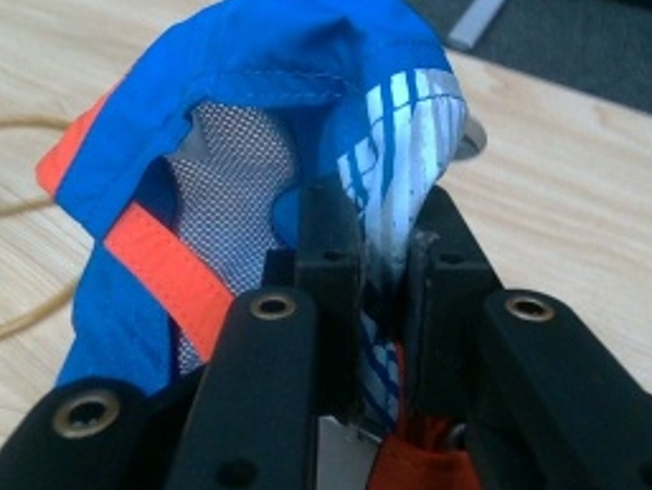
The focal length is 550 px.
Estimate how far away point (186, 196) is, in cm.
11.6
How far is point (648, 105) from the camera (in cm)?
130.9
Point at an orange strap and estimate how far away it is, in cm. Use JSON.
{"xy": [186, 285], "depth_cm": 9.9}
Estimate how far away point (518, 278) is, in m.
0.296
